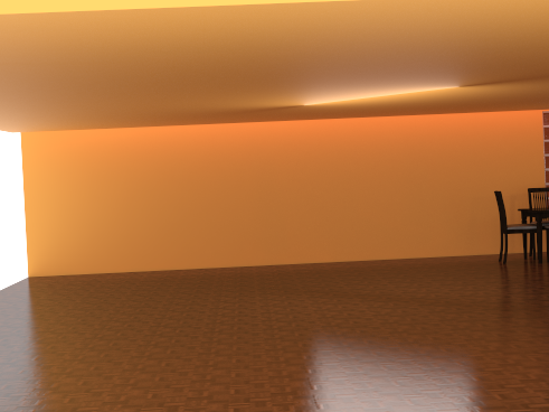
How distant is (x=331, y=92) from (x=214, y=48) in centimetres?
303

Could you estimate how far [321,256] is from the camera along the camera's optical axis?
12.0 metres

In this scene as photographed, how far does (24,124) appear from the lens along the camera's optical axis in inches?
396

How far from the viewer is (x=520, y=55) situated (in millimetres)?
5674

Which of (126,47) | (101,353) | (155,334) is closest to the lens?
(126,47)

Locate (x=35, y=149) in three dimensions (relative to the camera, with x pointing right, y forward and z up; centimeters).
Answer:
(-287, 1191, 68)

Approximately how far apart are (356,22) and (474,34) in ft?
2.62

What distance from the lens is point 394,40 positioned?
4779 mm

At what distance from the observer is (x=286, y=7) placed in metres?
3.68

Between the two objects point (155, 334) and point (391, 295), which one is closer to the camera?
point (155, 334)

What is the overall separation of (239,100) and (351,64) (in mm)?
2453

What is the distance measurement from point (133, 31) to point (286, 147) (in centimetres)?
791

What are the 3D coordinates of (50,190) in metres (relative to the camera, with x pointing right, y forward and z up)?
(-2.69, 11.93, 0.18)

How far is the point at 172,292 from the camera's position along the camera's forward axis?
9.60 metres

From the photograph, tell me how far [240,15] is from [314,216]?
830 centimetres

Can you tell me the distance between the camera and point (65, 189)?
39.1 ft

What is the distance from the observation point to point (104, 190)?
39.2 ft

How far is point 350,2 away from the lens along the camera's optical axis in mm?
3641

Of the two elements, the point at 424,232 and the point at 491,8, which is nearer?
the point at 491,8

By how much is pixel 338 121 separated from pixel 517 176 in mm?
2292

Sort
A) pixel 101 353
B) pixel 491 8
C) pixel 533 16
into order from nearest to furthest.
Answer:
pixel 491 8, pixel 533 16, pixel 101 353

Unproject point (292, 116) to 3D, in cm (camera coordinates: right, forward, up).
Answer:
(20, 1083, 97)

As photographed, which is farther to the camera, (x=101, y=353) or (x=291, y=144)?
(x=291, y=144)
